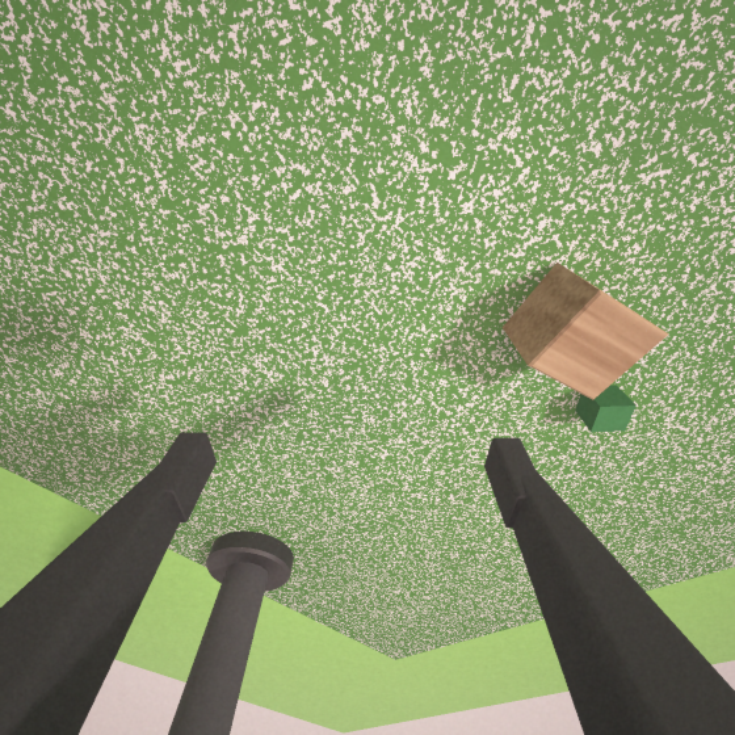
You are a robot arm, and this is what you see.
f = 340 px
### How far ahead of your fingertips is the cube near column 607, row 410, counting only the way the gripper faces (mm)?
85 millimetres

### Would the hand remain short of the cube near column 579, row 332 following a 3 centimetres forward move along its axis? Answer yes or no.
yes

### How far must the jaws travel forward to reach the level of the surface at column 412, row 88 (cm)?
10.9 centimetres

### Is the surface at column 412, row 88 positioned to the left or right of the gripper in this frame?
right

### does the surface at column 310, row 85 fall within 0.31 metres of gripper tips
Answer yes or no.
yes

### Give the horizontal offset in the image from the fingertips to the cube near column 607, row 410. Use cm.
16.5 centimetres right

